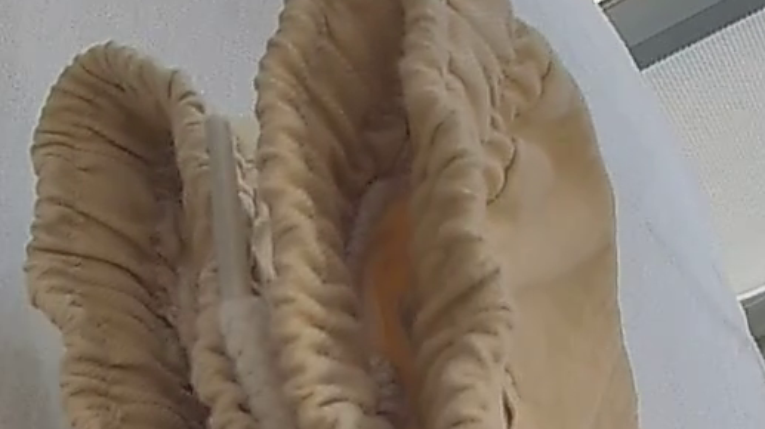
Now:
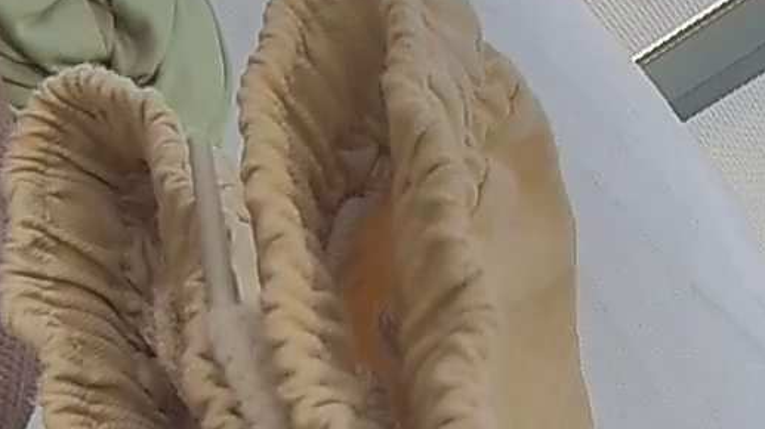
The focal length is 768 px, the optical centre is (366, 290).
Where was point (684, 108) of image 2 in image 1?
[627, 66]
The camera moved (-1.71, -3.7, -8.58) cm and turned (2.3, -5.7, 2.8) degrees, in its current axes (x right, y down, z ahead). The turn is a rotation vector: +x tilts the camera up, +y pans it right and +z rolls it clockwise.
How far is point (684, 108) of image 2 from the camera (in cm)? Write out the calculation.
Match in image 1: (627, 66)
Lens distortion: too large to triangulate
Depth by eye ≈ 142.6 cm
